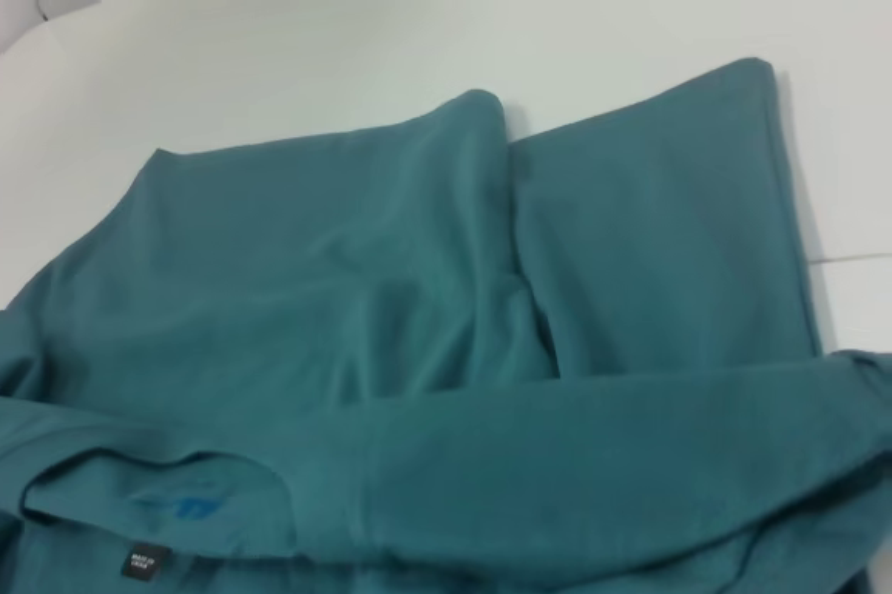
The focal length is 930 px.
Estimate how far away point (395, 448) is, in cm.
35.5
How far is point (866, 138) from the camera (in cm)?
39.7
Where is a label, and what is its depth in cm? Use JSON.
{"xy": [141, 563], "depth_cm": 37.0}
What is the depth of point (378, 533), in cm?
32.8
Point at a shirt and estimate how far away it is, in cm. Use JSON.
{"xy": [369, 388], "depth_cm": 39.0}
